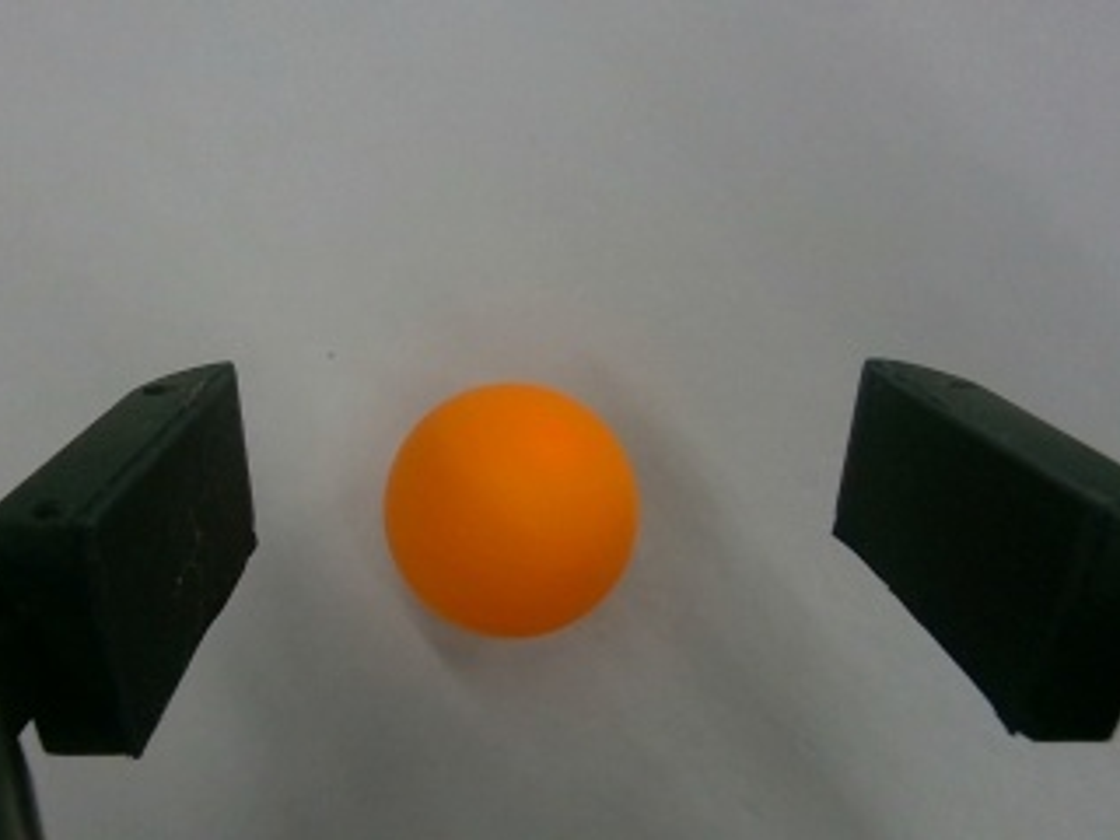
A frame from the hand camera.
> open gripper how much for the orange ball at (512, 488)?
about 4 centimetres
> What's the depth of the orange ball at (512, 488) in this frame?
about 11 centimetres
